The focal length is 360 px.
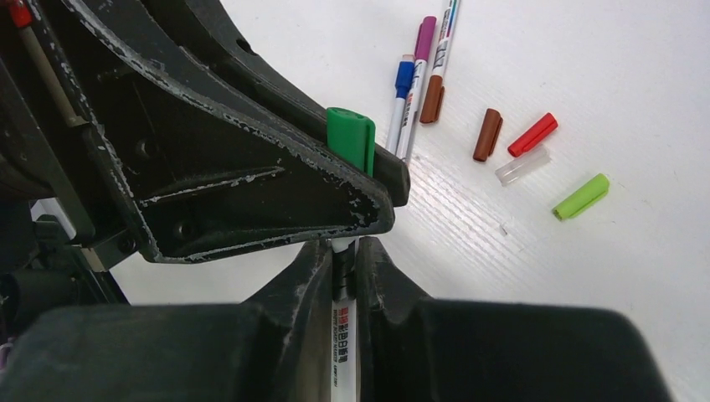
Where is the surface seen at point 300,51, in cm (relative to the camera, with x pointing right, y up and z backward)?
(-5.1, 14.6, -35.6)

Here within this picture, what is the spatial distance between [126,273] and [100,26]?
0.35 meters

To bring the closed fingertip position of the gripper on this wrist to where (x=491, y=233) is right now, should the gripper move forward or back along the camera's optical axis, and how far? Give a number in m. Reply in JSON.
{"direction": "forward", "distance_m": 0.130}

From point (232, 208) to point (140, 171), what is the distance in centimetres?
3.0

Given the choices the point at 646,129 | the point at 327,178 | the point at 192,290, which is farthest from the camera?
the point at 192,290

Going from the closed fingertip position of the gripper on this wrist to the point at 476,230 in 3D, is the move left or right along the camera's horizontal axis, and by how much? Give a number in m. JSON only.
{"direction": "right", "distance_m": 0.100}

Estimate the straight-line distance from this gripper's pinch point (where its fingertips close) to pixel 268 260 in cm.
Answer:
19.8

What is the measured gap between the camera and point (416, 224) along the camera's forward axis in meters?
0.30

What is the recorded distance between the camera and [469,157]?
29.4cm

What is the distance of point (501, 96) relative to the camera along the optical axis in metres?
0.29

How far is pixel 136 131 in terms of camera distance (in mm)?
113

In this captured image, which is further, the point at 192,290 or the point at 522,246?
the point at 192,290

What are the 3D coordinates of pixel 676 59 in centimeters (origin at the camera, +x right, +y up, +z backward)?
(23.9, 10.3, -26.4)

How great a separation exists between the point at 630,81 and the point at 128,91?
0.33 meters

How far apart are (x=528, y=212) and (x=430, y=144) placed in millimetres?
94

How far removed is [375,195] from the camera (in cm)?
10.3

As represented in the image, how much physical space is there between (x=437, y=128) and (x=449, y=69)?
0.176ft

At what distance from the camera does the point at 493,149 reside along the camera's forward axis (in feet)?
0.94

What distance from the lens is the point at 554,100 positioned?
11.14 inches

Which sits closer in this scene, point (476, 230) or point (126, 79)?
point (126, 79)

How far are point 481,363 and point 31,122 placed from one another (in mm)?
134

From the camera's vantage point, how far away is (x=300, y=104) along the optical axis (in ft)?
0.40

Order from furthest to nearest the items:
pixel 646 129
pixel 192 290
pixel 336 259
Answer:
pixel 192 290 → pixel 646 129 → pixel 336 259

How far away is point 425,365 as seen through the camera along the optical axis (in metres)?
0.04

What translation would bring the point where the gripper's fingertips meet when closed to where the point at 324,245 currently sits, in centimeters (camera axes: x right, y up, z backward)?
(-0.7, 0.2, 2.2)

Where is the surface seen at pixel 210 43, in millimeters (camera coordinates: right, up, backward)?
(-48, 53, -121)

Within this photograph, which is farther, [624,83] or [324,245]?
[624,83]
